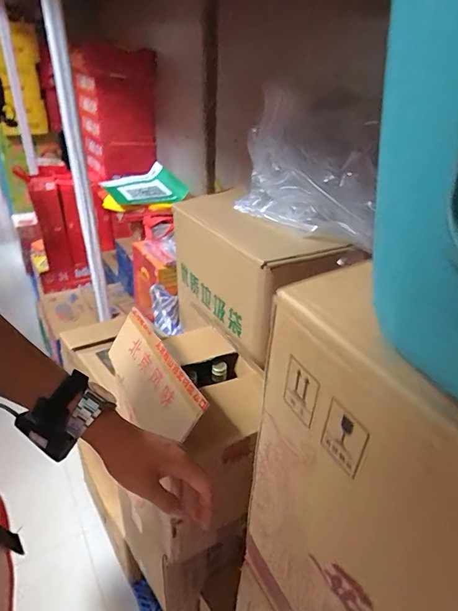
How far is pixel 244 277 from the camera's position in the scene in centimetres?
72.9

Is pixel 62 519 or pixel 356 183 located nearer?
pixel 356 183

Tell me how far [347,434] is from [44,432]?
1.223 ft

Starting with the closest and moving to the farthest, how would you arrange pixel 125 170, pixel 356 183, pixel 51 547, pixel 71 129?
pixel 356 183
pixel 71 129
pixel 51 547
pixel 125 170

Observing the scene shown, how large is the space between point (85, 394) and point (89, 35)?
161.9 centimetres

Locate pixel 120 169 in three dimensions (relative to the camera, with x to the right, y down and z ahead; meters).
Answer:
(-0.499, -0.627, 1.887)

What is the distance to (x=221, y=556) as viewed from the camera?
0.869 m

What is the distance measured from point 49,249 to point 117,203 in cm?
65.5

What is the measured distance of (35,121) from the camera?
93.88 inches

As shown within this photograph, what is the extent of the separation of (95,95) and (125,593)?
183.1cm

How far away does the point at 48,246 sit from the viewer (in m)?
1.925

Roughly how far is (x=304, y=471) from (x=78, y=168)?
1.134m

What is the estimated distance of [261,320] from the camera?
28.31 inches

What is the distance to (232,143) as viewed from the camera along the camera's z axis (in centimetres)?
122.7

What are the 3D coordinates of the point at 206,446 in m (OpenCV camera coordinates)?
(-0.036, 0.225, 0.656)

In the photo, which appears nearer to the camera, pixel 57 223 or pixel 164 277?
pixel 164 277

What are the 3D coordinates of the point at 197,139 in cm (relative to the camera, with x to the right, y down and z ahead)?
(-10.7, -55.6, 137.3)

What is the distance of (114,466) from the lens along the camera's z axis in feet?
1.462

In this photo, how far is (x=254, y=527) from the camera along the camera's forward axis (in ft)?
1.250

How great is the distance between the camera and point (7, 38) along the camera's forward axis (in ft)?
6.108

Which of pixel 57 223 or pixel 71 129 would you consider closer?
pixel 71 129

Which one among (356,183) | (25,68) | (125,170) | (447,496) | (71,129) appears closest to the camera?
(447,496)

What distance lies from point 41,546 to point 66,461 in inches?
10.47
